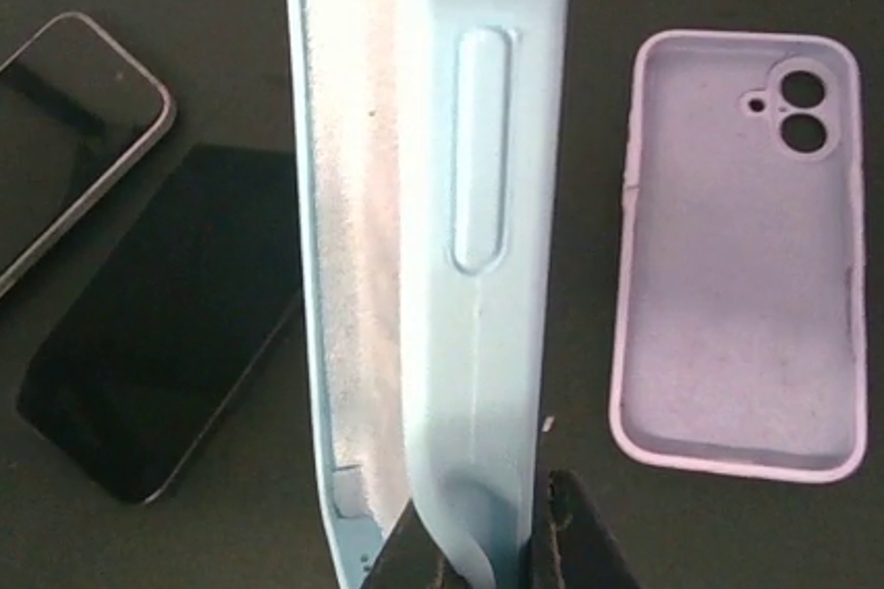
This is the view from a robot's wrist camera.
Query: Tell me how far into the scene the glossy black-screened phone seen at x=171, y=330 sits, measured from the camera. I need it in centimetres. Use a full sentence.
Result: From where the picture was taken, the glossy black-screened phone seen at x=171, y=330 is about 27.9 cm away.
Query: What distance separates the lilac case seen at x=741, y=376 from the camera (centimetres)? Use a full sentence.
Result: The lilac case seen at x=741, y=376 appears at a camera distance of 25.7 cm.
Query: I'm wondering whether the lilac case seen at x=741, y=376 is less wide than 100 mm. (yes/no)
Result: yes
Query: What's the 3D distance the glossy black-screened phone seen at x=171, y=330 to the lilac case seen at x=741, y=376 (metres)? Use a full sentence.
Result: The actual distance between the glossy black-screened phone seen at x=171, y=330 and the lilac case seen at x=741, y=376 is close to 0.191 m.
